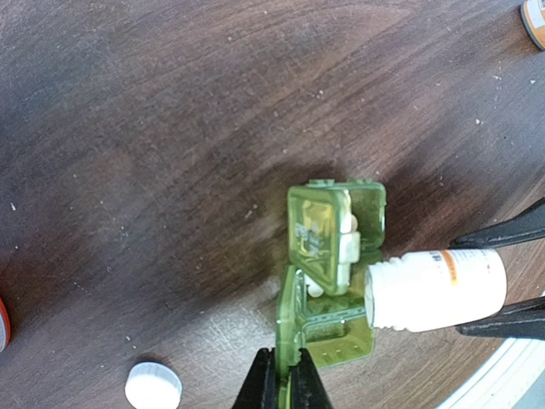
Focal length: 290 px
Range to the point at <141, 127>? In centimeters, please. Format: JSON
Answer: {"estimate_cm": 11.8}
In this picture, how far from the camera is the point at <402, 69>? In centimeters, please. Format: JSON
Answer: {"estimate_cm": 13.9}
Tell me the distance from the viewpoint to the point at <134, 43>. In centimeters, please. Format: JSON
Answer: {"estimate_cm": 11.2}
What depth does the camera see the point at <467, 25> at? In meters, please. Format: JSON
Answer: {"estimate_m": 0.146}
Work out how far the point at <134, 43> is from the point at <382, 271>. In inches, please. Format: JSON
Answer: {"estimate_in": 6.0}
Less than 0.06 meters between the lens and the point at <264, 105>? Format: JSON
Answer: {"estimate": false}
